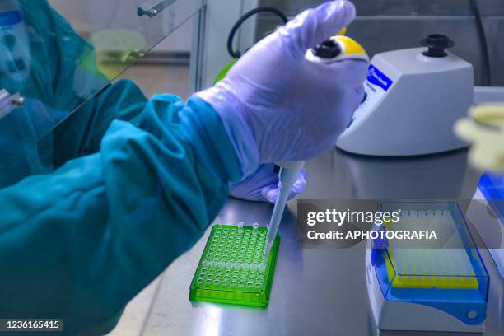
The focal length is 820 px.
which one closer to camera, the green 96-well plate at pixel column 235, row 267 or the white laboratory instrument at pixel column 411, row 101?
green 96-well plate
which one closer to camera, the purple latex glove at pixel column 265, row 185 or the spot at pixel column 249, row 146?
spot at pixel column 249, row 146
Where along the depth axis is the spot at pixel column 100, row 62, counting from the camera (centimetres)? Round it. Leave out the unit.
79
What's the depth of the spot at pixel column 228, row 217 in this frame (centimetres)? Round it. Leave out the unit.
102
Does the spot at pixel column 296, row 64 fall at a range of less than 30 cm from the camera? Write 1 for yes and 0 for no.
0
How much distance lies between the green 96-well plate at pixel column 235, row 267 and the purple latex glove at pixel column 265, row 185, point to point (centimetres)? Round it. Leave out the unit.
16
